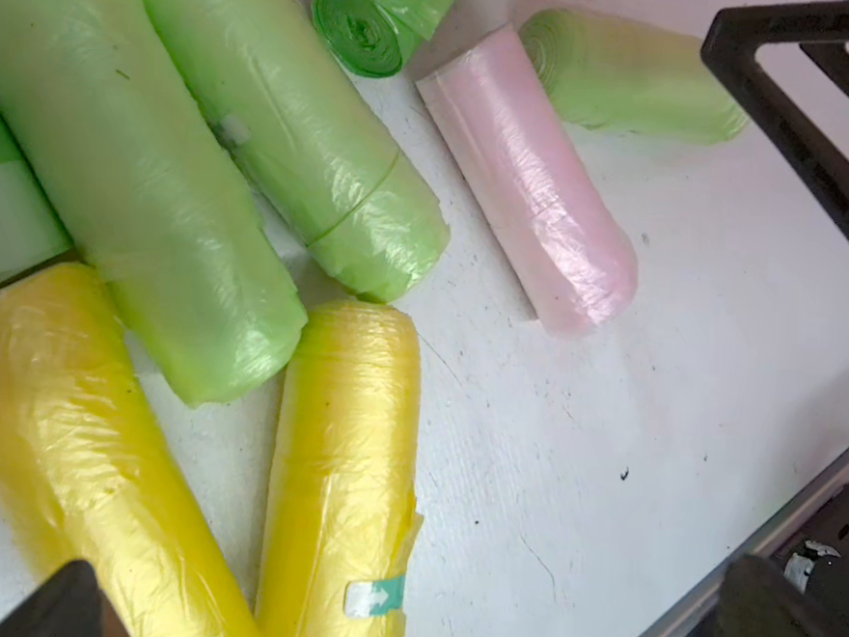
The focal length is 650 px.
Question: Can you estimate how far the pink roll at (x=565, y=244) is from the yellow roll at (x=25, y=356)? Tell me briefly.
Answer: Estimated: 8.0 inches.

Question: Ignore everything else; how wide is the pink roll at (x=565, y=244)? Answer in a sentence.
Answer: It measures about 1.8 inches.

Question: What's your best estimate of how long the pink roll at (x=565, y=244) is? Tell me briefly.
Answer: About 4.9 inches.

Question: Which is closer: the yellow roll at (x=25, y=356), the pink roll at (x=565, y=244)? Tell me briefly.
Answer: Should be the yellow roll.

